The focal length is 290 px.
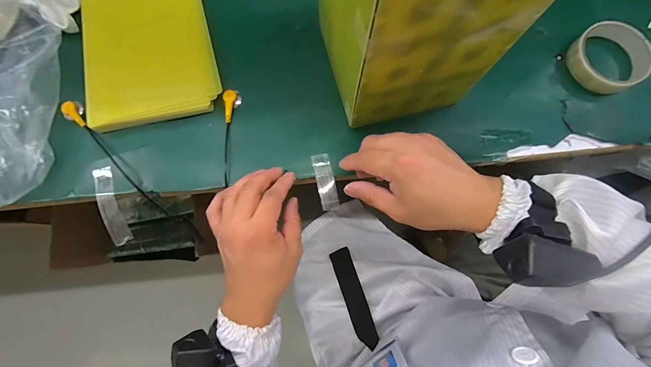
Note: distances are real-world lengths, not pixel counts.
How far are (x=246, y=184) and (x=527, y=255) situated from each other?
0.241 metres

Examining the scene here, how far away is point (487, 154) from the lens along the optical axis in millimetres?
348

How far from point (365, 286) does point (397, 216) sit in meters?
0.223

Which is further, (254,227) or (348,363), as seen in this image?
(348,363)

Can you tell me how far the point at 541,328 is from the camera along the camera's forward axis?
0.316 m

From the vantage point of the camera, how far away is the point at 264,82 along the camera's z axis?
14.76 inches

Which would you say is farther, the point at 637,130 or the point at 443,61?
the point at 637,130

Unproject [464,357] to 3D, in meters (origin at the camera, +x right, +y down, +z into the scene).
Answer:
(0.129, 0.161, 0.272)

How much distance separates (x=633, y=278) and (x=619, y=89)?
0.254 m

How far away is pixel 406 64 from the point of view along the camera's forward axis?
9.59 inches

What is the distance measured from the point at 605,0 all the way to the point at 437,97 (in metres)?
0.293

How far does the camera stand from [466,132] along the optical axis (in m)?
0.357

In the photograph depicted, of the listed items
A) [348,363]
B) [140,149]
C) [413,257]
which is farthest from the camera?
[413,257]

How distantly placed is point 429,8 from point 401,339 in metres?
0.327

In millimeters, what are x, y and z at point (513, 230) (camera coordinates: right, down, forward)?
(148, 37, 231)

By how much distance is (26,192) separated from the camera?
321 millimetres

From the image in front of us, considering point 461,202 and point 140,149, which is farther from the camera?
point 140,149

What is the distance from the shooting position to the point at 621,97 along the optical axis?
0.359 meters

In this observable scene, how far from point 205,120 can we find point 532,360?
0.409m

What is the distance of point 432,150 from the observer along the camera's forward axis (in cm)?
24.9

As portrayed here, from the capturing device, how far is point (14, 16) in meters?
0.348

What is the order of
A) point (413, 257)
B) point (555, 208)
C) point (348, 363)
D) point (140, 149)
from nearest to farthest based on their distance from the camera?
point (555, 208)
point (140, 149)
point (348, 363)
point (413, 257)

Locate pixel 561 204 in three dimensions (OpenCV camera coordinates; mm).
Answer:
(199, 18, 248)
